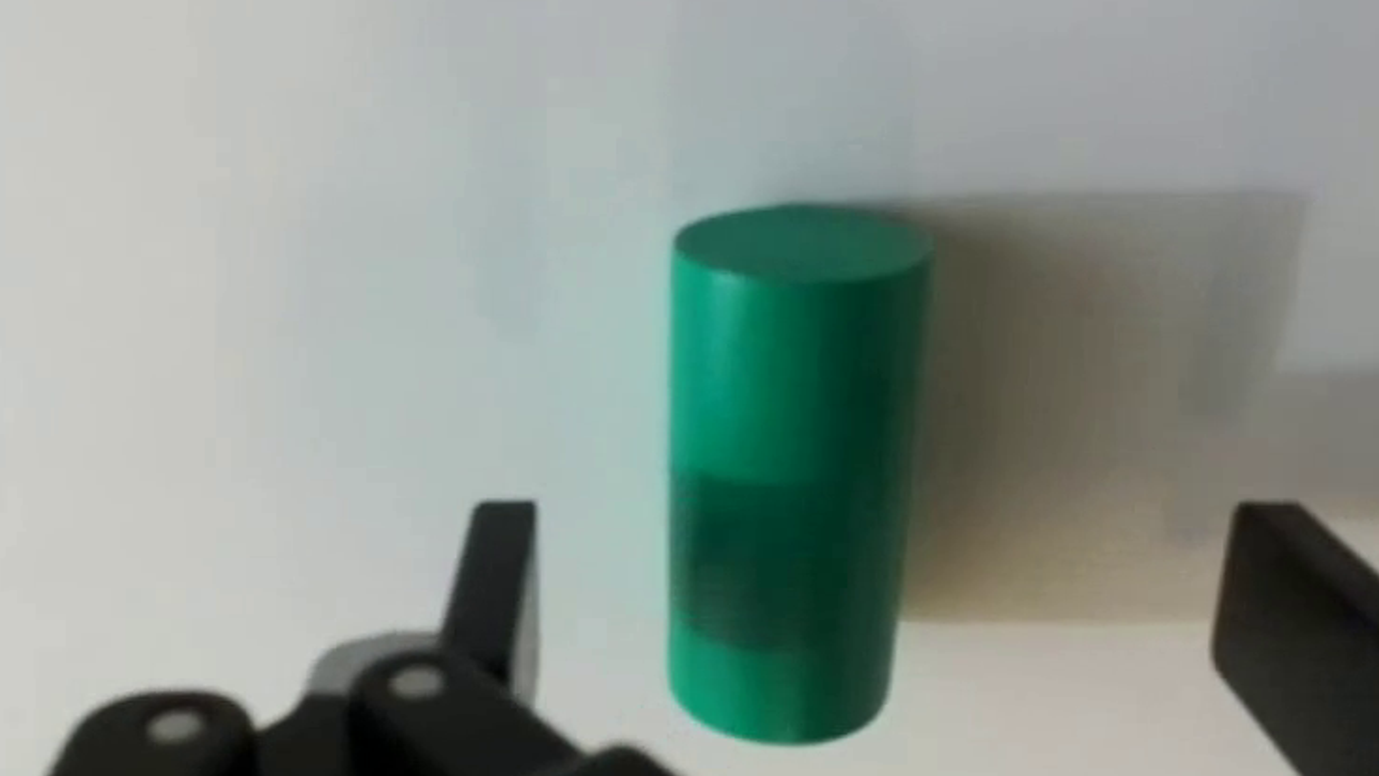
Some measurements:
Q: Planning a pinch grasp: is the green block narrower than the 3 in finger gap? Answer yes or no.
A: Yes
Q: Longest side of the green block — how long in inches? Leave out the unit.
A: 2.5
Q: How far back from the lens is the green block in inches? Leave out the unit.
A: 5.9
